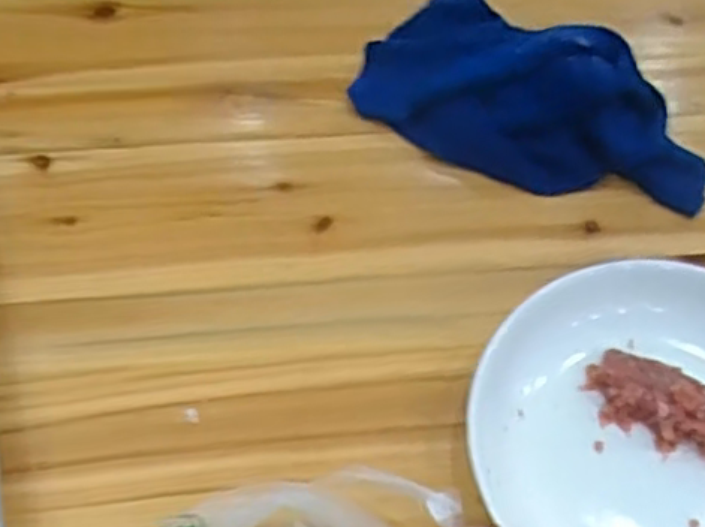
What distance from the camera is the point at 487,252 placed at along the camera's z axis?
48.3 centimetres

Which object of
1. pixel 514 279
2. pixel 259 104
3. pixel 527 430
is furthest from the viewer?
pixel 259 104

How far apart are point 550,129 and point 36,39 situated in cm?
30.9

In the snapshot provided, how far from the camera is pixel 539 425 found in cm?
41.5

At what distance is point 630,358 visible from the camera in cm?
42.1

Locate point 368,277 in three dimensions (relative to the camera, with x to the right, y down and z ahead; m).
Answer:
(0.009, 0.008, 0.479)

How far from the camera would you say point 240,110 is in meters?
0.541

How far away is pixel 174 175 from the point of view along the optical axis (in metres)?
0.516

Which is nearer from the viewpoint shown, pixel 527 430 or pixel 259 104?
pixel 527 430

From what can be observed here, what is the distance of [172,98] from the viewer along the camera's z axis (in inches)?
21.53

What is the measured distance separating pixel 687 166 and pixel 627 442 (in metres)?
0.170

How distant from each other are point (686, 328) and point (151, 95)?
1.062 ft

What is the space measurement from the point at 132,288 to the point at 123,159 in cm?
8.3

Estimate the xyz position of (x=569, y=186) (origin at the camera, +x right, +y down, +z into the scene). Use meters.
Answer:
(0.119, -0.043, 0.504)

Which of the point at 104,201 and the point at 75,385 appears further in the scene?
the point at 104,201

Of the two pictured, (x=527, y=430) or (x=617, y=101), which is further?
(x=617, y=101)

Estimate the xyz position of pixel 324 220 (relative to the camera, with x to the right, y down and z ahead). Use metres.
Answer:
(-0.015, -0.022, 0.496)

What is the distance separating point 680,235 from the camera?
0.489m

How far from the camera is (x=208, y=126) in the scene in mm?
535

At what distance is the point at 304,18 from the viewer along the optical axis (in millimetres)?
586

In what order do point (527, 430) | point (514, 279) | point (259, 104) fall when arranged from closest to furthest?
1. point (527, 430)
2. point (514, 279)
3. point (259, 104)

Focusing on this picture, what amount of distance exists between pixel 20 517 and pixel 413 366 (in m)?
0.188

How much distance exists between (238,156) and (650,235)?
0.752 ft
